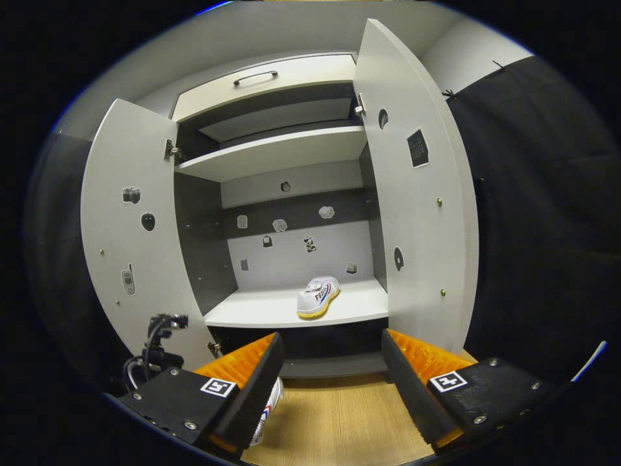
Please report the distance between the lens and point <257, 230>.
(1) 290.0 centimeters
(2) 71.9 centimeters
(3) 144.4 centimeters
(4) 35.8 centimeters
(2)
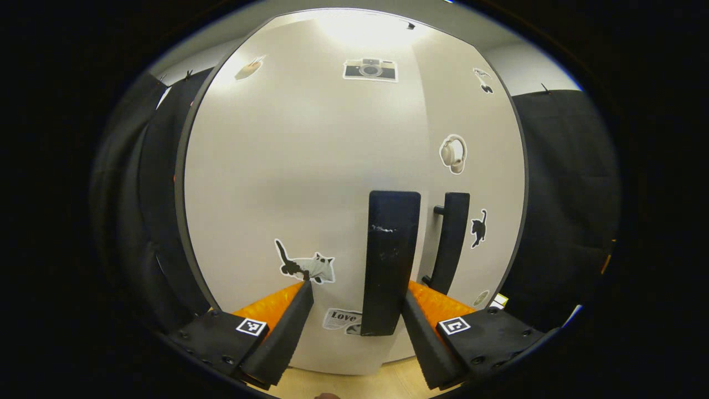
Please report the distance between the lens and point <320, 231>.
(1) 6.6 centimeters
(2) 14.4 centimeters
(2)
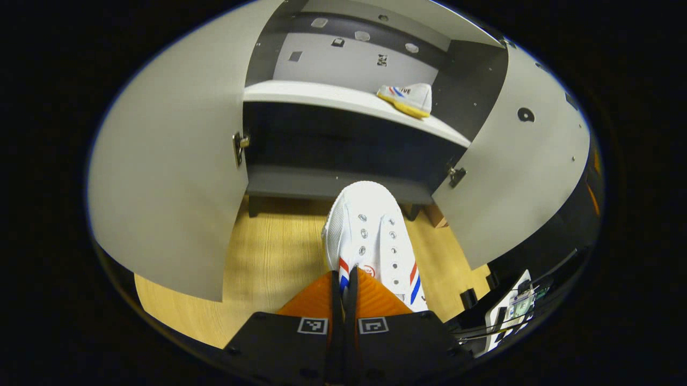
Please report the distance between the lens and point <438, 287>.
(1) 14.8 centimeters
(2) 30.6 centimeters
(2)
